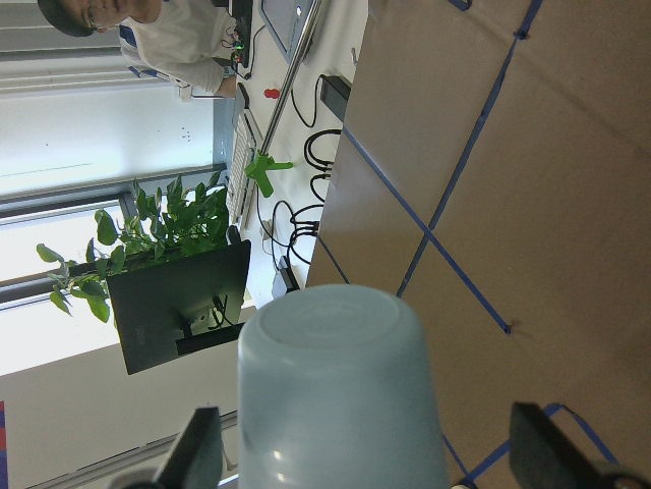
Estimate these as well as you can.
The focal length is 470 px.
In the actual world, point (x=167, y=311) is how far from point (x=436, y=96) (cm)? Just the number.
86.1
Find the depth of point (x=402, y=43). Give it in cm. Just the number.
56.9
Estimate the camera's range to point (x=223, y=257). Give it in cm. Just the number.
109.7
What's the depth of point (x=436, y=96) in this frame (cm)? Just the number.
53.6
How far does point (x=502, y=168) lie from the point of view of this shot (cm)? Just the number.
47.5
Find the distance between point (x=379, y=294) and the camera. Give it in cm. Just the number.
15.3
